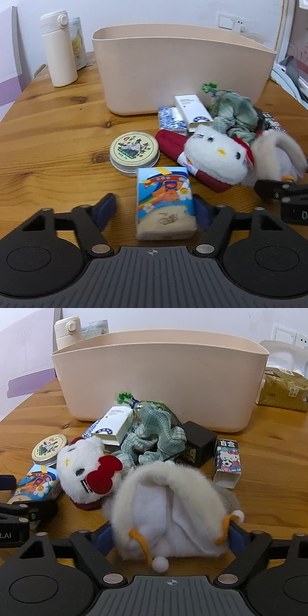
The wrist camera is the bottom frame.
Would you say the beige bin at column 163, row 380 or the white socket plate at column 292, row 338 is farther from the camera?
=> The white socket plate.
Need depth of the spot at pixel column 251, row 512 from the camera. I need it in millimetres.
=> 159 mm.
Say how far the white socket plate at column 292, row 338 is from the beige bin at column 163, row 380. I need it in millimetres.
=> 603 mm.
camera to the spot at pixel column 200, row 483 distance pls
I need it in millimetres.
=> 119 mm.
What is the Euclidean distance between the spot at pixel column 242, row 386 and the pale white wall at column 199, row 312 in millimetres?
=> 504 mm.
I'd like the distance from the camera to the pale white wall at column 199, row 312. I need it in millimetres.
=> 481 mm.
